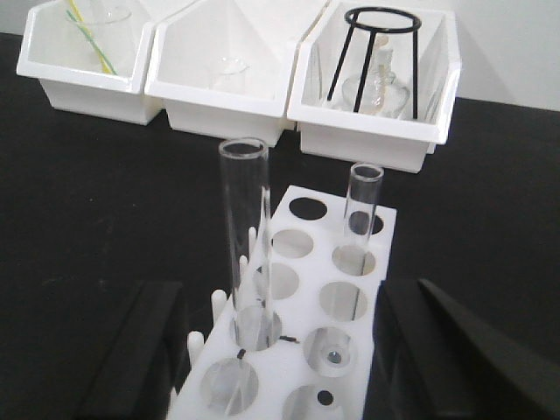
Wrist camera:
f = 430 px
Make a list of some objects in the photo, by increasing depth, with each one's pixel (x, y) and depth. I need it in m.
glass test tube: [243, 161], 0.145 m
white test tube rack: [318, 367], 0.179 m
glass test tube: [365, 178], 0.198 m
white plastic bin: [402, 143], 0.429 m
glass flask: [384, 94], 0.489 m
glass beaker: [227, 74], 0.490 m
white plastic bin: [53, 52], 0.510 m
white plastic bin: [266, 35], 0.613 m

